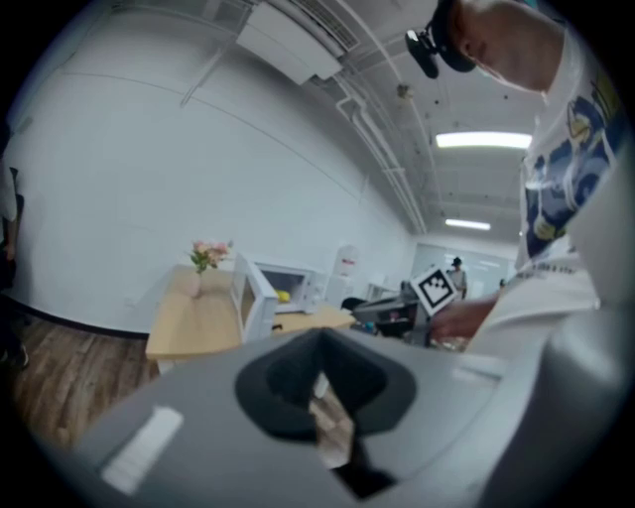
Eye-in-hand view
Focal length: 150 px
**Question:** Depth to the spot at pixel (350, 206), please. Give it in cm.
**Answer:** Its depth is about 227.9 cm.

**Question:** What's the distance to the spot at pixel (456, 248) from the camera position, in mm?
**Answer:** That's 3984 mm.

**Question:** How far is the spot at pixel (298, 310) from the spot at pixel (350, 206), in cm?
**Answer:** It comes to 193.9 cm.

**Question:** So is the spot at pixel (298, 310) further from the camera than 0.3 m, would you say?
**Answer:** Yep

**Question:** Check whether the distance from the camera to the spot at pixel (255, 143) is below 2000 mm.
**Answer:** Yep

